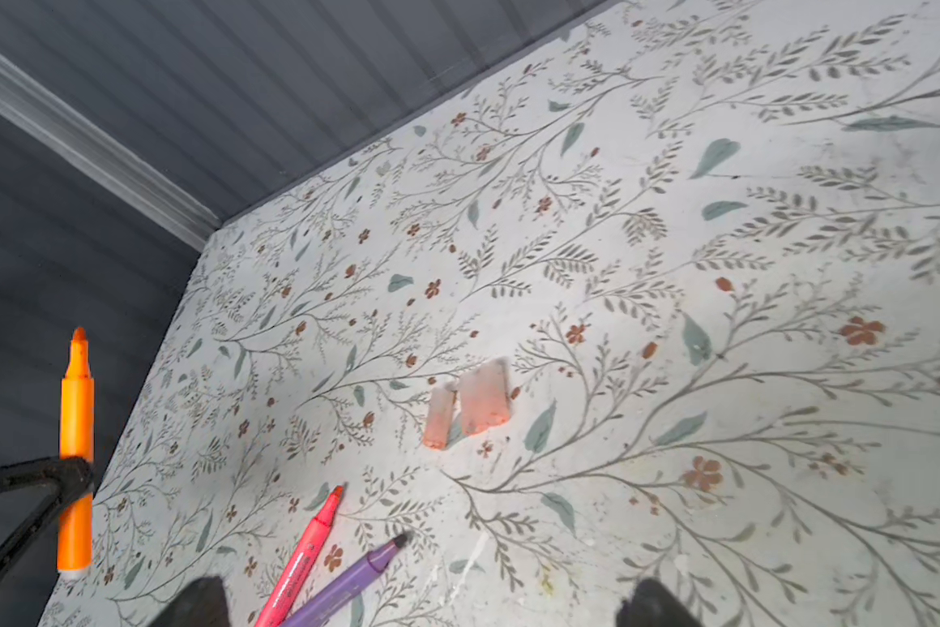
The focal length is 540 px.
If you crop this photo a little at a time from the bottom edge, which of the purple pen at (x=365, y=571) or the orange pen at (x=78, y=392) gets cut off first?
the purple pen
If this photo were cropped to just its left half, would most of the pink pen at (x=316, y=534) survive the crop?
yes
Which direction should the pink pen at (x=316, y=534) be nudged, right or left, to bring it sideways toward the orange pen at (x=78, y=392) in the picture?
left
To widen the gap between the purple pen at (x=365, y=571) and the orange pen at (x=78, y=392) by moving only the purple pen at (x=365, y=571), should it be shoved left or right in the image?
right
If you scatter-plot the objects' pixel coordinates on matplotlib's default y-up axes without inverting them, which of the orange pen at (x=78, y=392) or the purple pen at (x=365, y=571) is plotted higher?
the purple pen
